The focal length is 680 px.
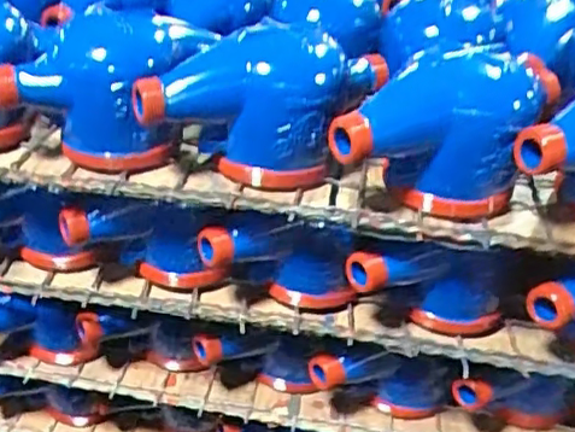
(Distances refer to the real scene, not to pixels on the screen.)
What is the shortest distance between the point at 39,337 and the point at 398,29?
0.362 metres

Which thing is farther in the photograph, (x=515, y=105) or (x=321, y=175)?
(x=321, y=175)

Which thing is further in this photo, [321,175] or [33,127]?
[33,127]

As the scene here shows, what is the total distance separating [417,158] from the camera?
382 millimetres

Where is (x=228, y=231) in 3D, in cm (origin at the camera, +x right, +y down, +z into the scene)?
(-3.7, 0.9, 42.7)

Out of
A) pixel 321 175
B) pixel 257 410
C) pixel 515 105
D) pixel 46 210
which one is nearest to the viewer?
pixel 515 105

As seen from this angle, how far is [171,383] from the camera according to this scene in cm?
53.7

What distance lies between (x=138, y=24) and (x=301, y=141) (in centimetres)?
14.0

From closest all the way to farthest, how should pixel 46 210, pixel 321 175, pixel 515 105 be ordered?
pixel 515 105 < pixel 321 175 < pixel 46 210

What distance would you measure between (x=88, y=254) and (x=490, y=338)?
284 mm

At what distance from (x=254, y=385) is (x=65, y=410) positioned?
0.193 m

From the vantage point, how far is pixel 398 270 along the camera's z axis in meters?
0.424

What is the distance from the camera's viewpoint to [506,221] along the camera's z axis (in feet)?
1.338

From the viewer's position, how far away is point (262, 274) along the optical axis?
18.32 inches

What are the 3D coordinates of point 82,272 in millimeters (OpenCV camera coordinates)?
(-149, 41, 489)

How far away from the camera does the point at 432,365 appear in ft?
1.644

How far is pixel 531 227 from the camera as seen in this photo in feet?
1.369

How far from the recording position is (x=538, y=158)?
0.362 m

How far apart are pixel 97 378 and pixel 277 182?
243 mm

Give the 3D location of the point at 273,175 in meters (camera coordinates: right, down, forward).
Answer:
(-0.009, -0.024, 0.402)

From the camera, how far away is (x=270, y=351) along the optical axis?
20.90 inches

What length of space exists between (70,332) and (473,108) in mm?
340

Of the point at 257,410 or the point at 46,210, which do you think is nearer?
the point at 46,210
